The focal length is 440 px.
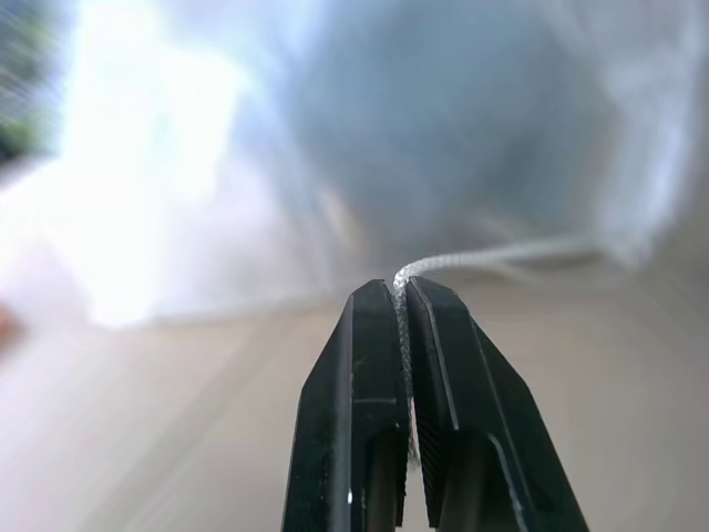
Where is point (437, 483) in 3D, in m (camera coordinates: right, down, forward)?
(0.011, 0.031, 0.063)

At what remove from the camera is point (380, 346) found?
68 mm

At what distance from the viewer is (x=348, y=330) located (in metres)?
0.072

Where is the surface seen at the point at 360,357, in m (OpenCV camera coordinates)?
(0.000, 0.013, 0.066)

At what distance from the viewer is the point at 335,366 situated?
0.067m

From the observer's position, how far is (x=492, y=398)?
61mm

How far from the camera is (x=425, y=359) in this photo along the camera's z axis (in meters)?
0.069

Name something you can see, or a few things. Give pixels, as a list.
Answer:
- thin white cord (487,256)
- towel (465,122)

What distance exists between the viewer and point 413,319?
0.081m

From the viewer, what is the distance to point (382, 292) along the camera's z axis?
8.4cm

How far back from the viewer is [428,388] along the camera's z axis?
0.066m
